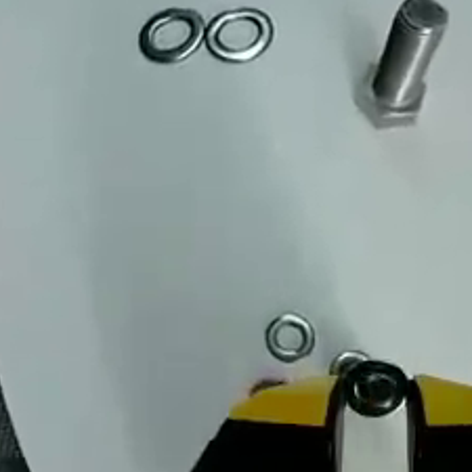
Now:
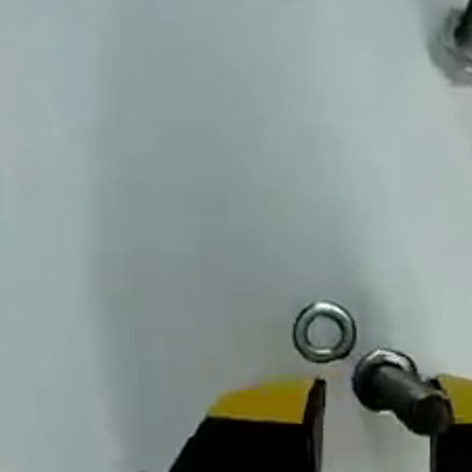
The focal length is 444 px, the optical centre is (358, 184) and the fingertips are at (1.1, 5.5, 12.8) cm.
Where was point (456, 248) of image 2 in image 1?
[389, 263]
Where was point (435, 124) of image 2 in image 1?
[365, 163]
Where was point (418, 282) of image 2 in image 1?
[360, 293]
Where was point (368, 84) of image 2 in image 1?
[306, 135]
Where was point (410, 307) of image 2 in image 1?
[358, 316]
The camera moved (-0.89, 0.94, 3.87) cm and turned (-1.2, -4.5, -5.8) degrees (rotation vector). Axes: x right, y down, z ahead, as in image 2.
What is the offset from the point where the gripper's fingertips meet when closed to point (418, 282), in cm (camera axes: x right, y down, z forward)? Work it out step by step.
Match in image 1: (360, 293)
Lens distortion: small
Corrected for the turn = (360, 293) rotated by (1.2, 4.5, 5.8) degrees = (384, 285)
Parallax in x = 384 - 418 = -34 px
Pixels from centre = 384 - 358 = 26 px
Depth = (focal length * move right - pixels from centre * move ahead) / parallax = (444 * (-0.89) - 26 * 3.87) / (-34) = (-395.16 - 100.62) / (-34) = -495.78 / (-34) = 14.6 cm
Right of the camera = (x - centre x) * depth / focal length = (418 - 358) * 14.6 / 444 = 2.0 cm
Down from the camera = (y - centre y) * depth / focal length = (282 - 184) * 14.6 / 444 = 3.2 cm
From the fingertips = (right, down, depth) - fingertips = (2.0, 3.2, 14.6) - (1.1, 5.5, 12.8) = (0.9, -2.3, 1.8) cm
Between the fingers? no
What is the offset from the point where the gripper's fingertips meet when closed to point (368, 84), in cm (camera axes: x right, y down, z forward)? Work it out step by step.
Match in image 1: (306, 135)
Lens distortion: small
Corrected for the turn = (306, 135) rotated by (1.2, 4.5, 5.8) degrees = (347, 123)
Parallax in y = 123 - 84 = 39 px
Pixels from centre = 123 - 184 = -61 px
Depth = (focal length * move down - pixels from centre * move ahead) / parallax = (444 * 0.94 - (-61) * 3.87) / 39 = (417.36 - (-236.07)) / 39 = 653.43 / 39 = 16.8 cm
Right of the camera = (x - centre x) * depth / focal length = (368 - 358) * 16.8 / 444 = 0.4 cm
Down from the camera = (y - centre y) * depth / focal length = (84 - 184) * 16.8 / 444 = -3.8 cm
From the fingertips = (right, down, depth) - fingertips = (0.4, -3.8, 16.8) - (1.1, 5.5, 12.8) = (-0.7, -9.3, 4.0) cm
Between the fingers? no
